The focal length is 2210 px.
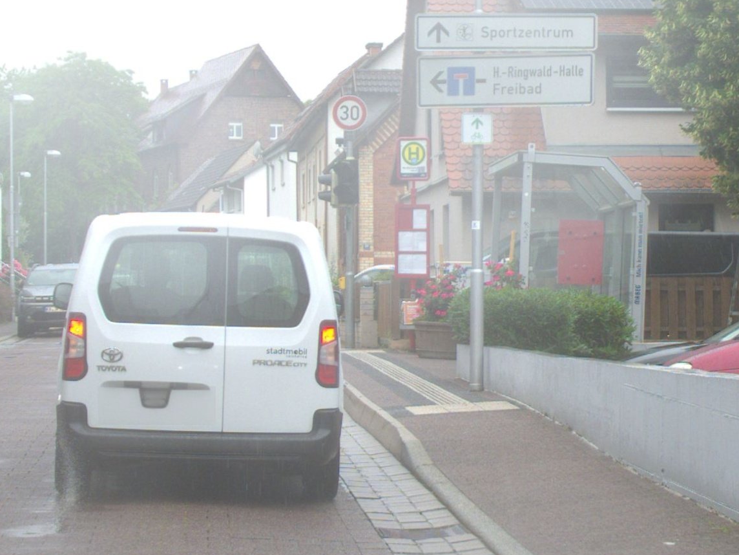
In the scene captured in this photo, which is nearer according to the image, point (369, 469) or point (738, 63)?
point (369, 469)

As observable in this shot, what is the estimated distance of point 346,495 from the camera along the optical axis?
13.3 metres

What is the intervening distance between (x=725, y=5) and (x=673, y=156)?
1085cm

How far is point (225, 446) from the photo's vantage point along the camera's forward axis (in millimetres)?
13026

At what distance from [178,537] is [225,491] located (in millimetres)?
1005

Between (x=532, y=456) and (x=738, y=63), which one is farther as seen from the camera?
(x=738, y=63)

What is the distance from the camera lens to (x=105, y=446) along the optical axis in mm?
12862

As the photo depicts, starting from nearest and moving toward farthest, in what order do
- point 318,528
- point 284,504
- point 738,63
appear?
point 318,528, point 284,504, point 738,63

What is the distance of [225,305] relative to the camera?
13.1 m

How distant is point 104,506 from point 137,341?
3.26 feet

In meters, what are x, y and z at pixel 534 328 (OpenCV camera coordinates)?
(1.67, 0.51, 22.37)

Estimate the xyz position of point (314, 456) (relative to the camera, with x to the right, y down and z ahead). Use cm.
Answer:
(-32, 105, 1306)

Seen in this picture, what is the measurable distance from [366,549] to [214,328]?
2.07 metres

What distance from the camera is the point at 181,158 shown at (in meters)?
13.1

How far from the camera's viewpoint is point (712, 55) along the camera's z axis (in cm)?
2609

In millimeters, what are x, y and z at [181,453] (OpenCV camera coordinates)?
(-1101, 1023, 12935)

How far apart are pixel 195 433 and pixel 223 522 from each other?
561mm

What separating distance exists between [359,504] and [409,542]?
167cm

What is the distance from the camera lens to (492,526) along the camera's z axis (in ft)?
41.0

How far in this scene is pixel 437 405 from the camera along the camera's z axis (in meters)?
19.5

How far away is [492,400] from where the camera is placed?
68.2 ft

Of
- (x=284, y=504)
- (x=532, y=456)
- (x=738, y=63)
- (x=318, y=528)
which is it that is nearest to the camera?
(x=318, y=528)

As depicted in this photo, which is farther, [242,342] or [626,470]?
[626,470]
